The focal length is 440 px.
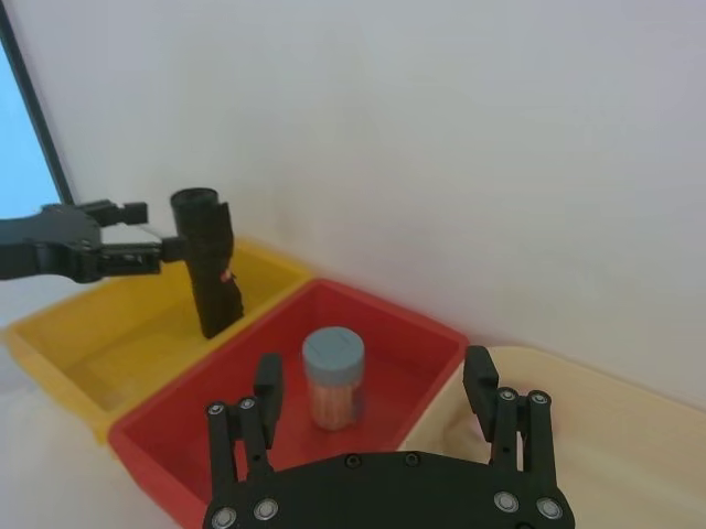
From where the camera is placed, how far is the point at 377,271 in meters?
0.450

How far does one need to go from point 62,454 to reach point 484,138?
0.427 metres

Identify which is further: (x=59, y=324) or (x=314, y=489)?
(x=59, y=324)

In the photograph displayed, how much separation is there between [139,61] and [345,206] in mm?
320

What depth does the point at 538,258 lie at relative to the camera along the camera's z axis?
342mm

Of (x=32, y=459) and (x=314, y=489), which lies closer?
(x=314, y=489)

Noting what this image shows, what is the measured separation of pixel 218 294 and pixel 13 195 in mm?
783

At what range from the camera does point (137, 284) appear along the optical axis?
1.545 ft

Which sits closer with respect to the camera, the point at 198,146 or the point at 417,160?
the point at 417,160

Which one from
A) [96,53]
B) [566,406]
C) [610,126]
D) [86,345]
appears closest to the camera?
[610,126]

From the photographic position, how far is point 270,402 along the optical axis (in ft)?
0.488

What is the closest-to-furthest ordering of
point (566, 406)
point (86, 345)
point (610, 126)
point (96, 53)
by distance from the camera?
point (610, 126), point (566, 406), point (86, 345), point (96, 53)

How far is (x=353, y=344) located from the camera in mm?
345

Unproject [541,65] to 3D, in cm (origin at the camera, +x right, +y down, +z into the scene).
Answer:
(12.0, -12.8, 27.7)

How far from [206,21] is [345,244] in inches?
10.26

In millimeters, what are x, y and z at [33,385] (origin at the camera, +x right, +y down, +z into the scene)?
(-311, 117, 415)

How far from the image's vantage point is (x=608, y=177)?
285 mm

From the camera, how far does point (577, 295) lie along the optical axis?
337 millimetres

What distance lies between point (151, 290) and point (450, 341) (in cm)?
33.1

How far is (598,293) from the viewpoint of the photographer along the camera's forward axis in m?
0.326

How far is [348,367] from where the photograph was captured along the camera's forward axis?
331mm

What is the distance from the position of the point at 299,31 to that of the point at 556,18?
0.683ft

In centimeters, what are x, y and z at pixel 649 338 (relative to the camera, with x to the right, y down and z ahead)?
(21.8, 5.5, 31.9)
